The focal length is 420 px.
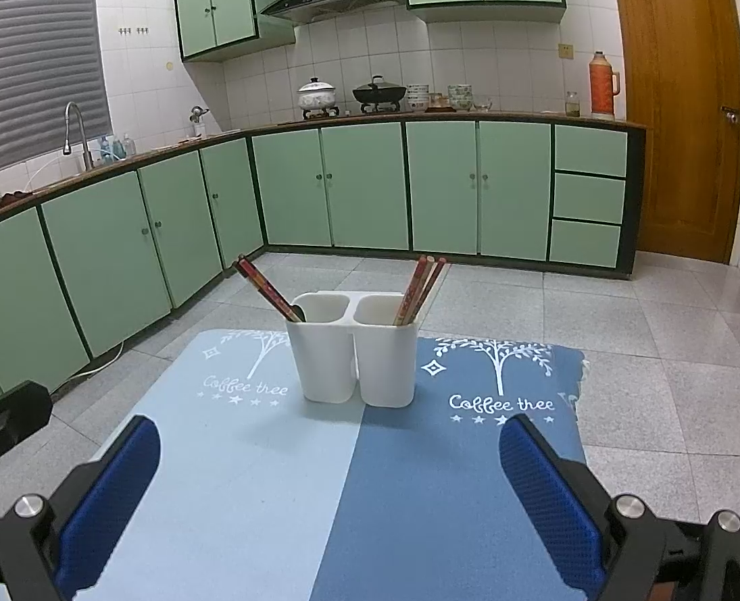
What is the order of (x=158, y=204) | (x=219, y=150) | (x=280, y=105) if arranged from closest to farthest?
(x=158, y=204)
(x=219, y=150)
(x=280, y=105)

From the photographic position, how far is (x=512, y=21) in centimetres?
188.9

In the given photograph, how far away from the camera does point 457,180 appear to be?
1964 millimetres

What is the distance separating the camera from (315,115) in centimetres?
228.2

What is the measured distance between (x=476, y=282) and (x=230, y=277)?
1.320m

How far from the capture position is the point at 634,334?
1.449 metres

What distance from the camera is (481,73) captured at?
211.3 cm

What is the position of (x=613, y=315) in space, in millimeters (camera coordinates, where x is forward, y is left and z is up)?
(1593, -1075, -60)

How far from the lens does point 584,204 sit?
1776 mm

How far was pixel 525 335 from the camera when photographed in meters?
1.528

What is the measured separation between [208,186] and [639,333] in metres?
2.155

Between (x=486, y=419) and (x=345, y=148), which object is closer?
(x=486, y=419)

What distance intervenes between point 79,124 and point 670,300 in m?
3.124

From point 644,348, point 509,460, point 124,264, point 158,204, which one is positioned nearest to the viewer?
point 509,460

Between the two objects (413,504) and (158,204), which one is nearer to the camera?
(413,504)

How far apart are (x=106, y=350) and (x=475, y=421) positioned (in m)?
1.615

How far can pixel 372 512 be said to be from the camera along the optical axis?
0.361 metres

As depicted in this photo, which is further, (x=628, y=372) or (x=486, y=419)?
(x=628, y=372)

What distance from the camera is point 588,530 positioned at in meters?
0.068

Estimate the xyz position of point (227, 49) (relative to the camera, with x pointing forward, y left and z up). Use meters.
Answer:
(2.202, 0.880, 1.631)

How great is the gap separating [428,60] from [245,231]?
1524mm

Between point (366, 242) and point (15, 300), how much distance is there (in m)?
1.778

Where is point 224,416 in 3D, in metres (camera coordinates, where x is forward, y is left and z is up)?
(0.492, 0.185, -0.150)
